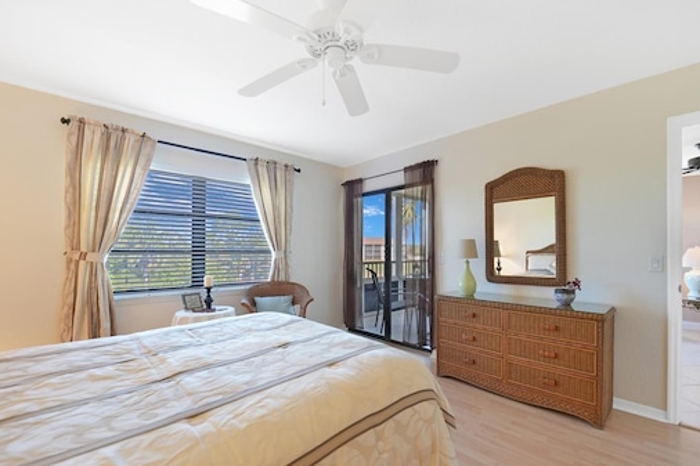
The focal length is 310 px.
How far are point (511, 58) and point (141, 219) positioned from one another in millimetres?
3521

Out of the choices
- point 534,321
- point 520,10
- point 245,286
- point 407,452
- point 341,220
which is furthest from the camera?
point 341,220

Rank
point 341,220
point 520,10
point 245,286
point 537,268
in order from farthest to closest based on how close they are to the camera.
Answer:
point 341,220 > point 245,286 > point 537,268 > point 520,10

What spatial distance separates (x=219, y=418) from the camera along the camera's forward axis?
0.92 metres

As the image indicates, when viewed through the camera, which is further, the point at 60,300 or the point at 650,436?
the point at 60,300

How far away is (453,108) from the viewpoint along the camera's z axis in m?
2.89

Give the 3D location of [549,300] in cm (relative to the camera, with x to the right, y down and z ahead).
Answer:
(179, 61, 255)

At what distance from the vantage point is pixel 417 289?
144 inches

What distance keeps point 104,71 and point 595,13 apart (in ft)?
10.7

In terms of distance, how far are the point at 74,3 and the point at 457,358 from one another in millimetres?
3597

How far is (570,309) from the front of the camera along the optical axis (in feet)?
7.07

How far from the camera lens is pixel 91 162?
294 centimetres

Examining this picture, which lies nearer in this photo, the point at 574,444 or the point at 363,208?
the point at 574,444

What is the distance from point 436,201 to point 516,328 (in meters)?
1.68

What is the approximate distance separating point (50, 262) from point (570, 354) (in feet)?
13.8

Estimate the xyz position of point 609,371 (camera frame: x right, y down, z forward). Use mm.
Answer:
(1973, 1052, 2086)

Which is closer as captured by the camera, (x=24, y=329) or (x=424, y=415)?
(x=424, y=415)

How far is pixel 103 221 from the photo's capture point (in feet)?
9.67

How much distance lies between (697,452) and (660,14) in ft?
8.55

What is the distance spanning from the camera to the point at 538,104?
8.96ft

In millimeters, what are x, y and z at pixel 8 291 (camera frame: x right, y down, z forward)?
(-2645, 480, 2632)

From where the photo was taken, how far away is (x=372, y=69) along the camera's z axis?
2.33 meters

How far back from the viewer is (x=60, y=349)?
1642 mm
